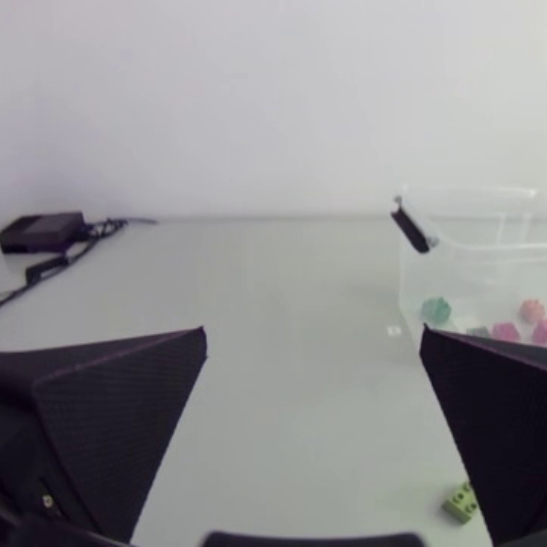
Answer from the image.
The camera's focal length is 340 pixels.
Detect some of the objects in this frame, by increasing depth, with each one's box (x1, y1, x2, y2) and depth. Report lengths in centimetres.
green toy block: [442, 482, 479, 524], 21.6 cm
pink toy block: [520, 299, 545, 324], 36.0 cm
teal toy block: [421, 296, 451, 325], 37.7 cm
pink toy block: [491, 322, 520, 342], 37.9 cm

